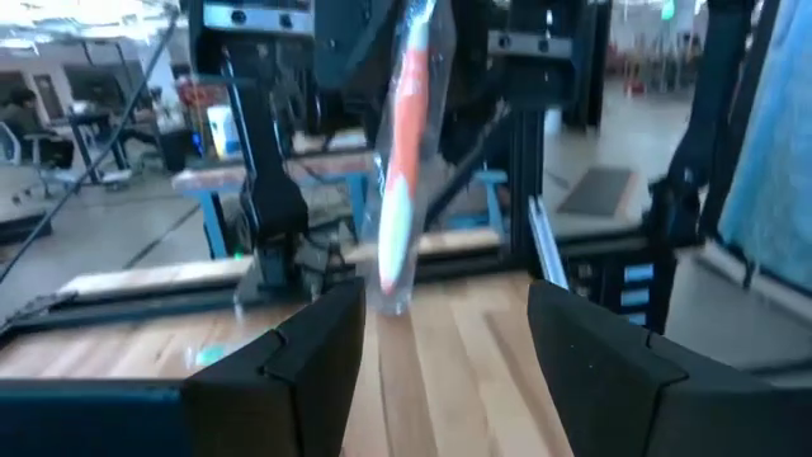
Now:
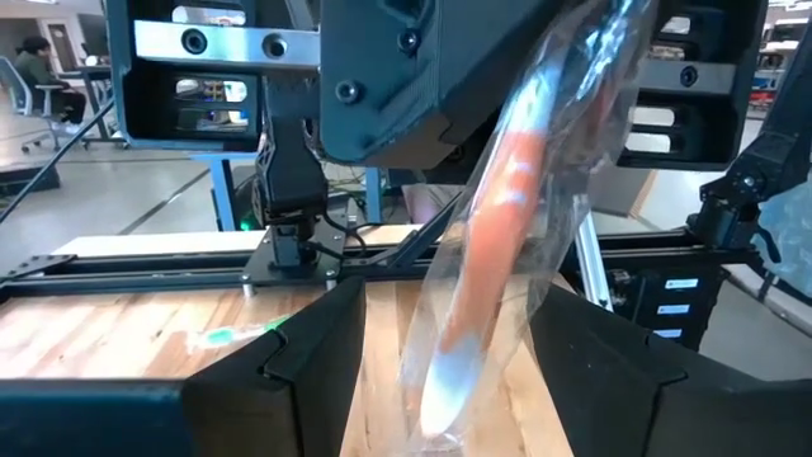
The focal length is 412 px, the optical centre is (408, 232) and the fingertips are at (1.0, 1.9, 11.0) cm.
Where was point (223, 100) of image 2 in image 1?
[210, 138]
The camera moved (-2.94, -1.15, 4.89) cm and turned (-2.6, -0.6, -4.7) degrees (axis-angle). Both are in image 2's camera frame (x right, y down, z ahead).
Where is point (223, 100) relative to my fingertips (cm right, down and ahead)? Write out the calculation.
In image 1: (210, 138)
Lens distortion: too large to triangulate
Depth by eye ~ 12.2 cm
Right of the camera = (x - centre x) * depth / focal length = (223 - 408) * 12.2 / 412 = -5.5 cm
Down from the camera = (y - centre y) * depth / focal length = (100 - 232) * 12.2 / 412 = -3.9 cm
Offset = (right, down, depth) - fingertips = (-5.5, -3.9, 12.2) - (1.0, 1.9, 11.0) = (-6.5, -5.8, 1.2) cm
Between the fingers? no
